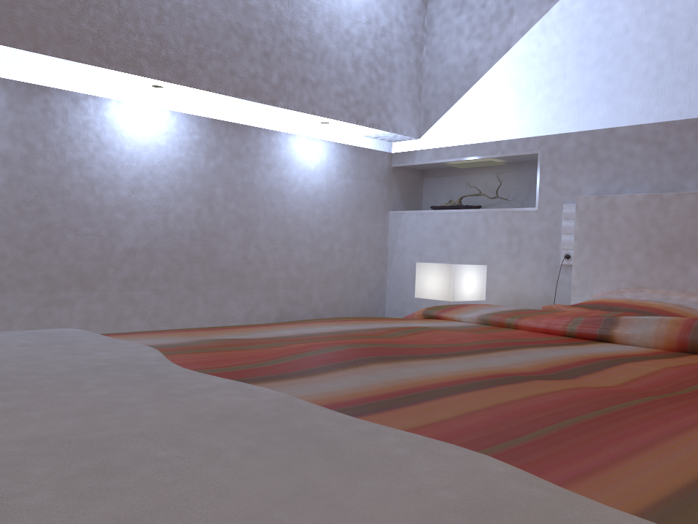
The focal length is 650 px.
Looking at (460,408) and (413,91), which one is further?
(413,91)

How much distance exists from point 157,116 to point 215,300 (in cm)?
90

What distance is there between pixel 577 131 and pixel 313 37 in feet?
4.48

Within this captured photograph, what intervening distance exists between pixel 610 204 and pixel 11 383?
257 cm

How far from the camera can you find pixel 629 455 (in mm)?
681

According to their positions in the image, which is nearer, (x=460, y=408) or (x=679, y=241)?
(x=460, y=408)

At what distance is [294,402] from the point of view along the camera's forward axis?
0.81 metres

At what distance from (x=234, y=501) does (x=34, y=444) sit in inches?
9.5

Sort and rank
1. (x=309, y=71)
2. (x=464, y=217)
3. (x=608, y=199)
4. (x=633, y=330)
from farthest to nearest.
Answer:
(x=464, y=217) → (x=309, y=71) → (x=608, y=199) → (x=633, y=330)

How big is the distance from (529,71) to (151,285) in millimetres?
2122

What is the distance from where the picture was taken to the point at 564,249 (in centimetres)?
308

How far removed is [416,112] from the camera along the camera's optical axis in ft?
12.3

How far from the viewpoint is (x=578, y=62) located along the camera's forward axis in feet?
10.1

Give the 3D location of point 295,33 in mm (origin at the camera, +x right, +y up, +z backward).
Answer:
(-262, 1109, -3152)

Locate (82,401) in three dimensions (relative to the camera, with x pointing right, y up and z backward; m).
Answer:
(-0.32, -0.17, -0.77)

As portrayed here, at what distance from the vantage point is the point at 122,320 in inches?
112

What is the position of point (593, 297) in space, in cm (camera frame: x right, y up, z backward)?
(109, -16, -286)

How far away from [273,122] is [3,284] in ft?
4.92

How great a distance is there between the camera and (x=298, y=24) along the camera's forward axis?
3.16 metres

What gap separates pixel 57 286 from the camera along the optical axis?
2670 millimetres

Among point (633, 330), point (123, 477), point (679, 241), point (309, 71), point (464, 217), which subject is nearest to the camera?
point (123, 477)

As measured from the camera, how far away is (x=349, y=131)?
3.66 m

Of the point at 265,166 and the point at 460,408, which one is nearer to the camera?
the point at 460,408
